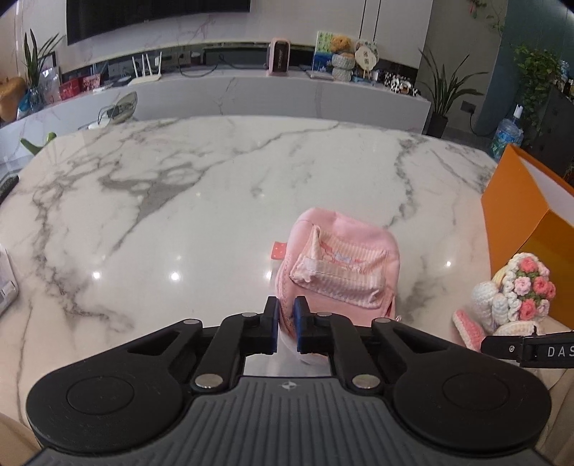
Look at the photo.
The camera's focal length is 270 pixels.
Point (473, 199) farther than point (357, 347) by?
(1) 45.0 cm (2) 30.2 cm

(2)

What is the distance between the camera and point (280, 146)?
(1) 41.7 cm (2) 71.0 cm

(1)

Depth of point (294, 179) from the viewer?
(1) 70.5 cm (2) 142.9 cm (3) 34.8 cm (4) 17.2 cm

(3)

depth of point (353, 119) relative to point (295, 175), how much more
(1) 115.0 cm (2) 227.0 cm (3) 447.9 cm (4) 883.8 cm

(1)

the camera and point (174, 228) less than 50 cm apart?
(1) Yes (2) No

(1)

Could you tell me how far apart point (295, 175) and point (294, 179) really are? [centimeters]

1.1 cm

